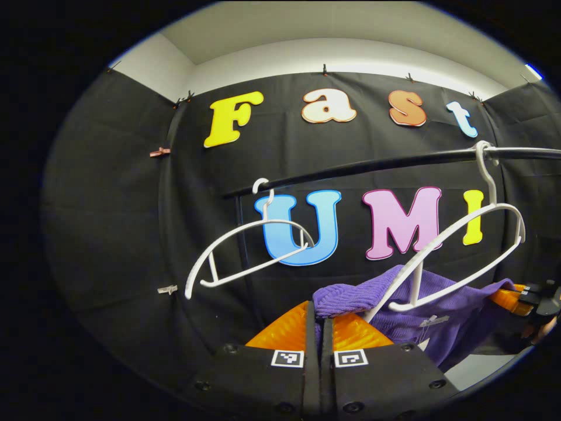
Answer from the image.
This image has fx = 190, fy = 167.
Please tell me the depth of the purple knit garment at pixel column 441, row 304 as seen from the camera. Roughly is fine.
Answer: 12 cm
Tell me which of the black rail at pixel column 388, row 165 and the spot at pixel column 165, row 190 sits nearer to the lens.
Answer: the black rail at pixel column 388, row 165
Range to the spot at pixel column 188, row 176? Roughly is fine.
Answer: 77 cm
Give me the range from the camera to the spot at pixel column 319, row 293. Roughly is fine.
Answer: 12 cm
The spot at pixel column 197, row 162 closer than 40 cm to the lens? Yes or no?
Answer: no
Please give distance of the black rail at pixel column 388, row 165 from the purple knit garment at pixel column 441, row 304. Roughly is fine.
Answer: 21 cm
